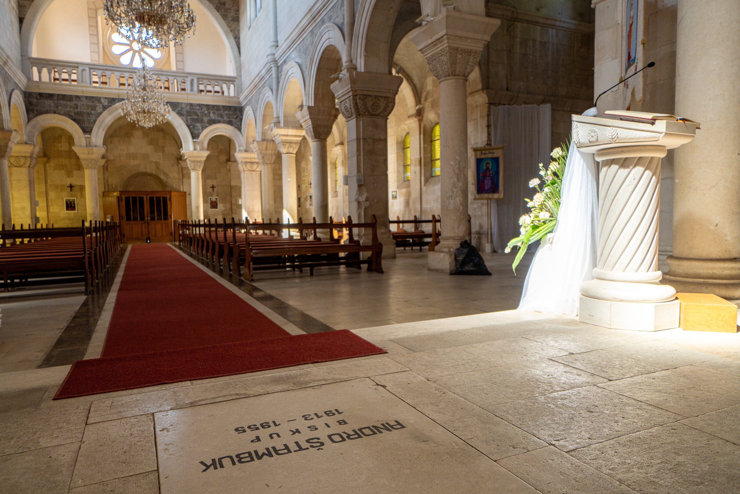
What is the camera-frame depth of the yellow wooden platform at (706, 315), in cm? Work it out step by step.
Edge pixels: (679, 311), (737, 313)
Real span across the line of sight ~ 36.8 cm
Span in pixels = sqrt((737 - 679)**2 + (313 - 311)**2) = 58 px
Focal length ~ 480 px
Depth = focal length * real span / span in pixels = 480 * 36.8 / 58 = 304.6 cm
